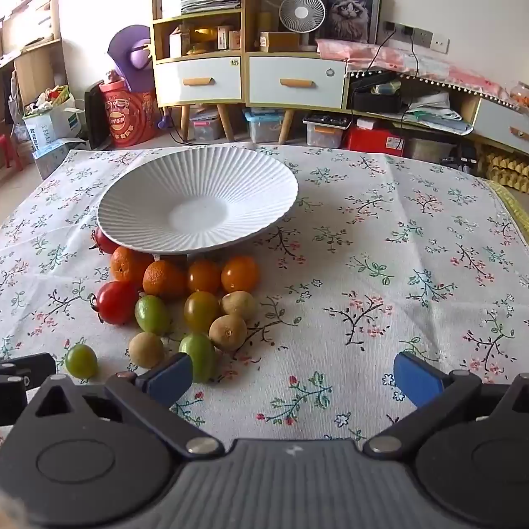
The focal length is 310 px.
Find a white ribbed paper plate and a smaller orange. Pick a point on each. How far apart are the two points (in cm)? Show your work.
White ribbed paper plate: pixel (203, 198), depth ≈ 34.2 cm
Smaller orange: pixel (164, 280), depth ≈ 23.3 cm
Offset in the image plane ≈ 9.7 cm
Depth offset = 34.2 − 23.3 = 10.9 cm
Total distance = √(offset in the image plane² + depth offset²) = √(9.7² + 10.9²) = 14.6 cm
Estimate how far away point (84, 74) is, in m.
1.139
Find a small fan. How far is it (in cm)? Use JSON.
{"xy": [300, 16], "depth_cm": 86.7}
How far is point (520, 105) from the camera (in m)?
0.868
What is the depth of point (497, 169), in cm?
110.8
